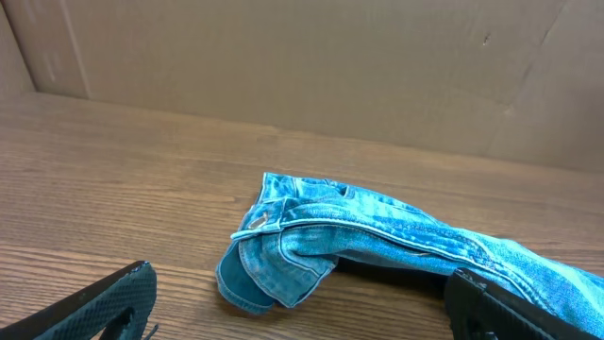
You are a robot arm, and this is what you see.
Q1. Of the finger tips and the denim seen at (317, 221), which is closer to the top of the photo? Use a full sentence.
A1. The denim seen at (317, 221) is nearer the top of the photo than the finger tips.

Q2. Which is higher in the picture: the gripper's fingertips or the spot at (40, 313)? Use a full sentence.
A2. The gripper's fingertips are higher in the picture.

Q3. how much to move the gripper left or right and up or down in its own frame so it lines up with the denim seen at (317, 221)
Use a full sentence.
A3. The in-plane displacement from the gripper axis to the denim seen at (317, 221) amounts to 1.2 centimeters right and 6.7 centimeters down.

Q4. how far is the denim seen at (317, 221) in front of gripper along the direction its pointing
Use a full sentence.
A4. Only counting the approach direction, the denim seen at (317, 221) is forward of the fingertip plane by 12.5 centimeters.

